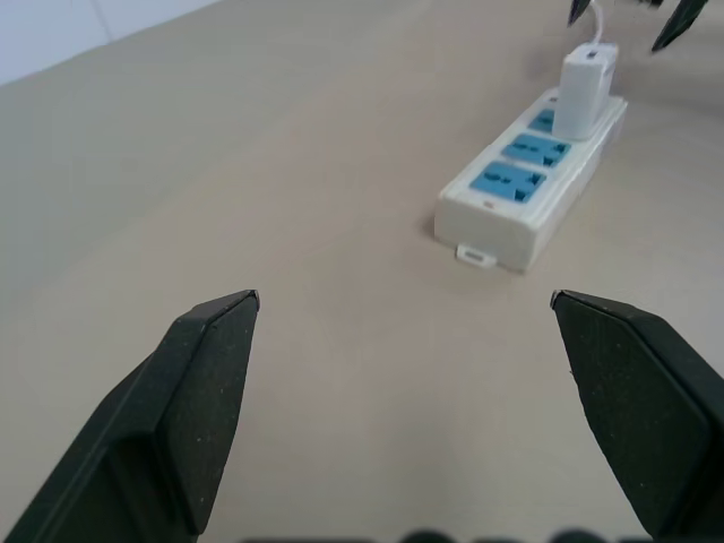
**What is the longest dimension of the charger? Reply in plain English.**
My estimate is 6.2 cm.

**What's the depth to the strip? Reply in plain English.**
About 25.0 cm.

